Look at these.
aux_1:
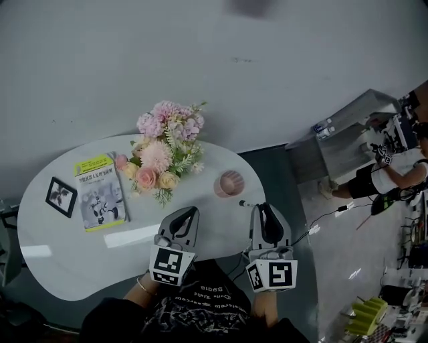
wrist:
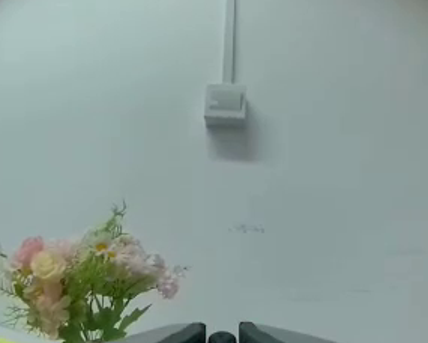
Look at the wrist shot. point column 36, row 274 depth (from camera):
182 mm
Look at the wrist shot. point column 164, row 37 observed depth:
589 mm
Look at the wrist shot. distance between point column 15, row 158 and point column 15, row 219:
167 mm
